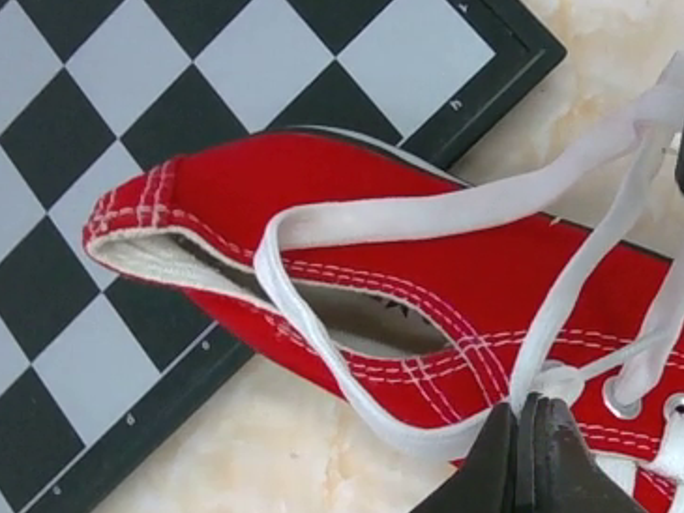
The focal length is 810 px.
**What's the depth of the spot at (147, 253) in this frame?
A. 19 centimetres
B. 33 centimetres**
A

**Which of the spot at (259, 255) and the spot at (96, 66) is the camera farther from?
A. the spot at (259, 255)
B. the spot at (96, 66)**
B

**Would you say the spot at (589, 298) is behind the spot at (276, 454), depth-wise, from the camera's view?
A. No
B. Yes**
A

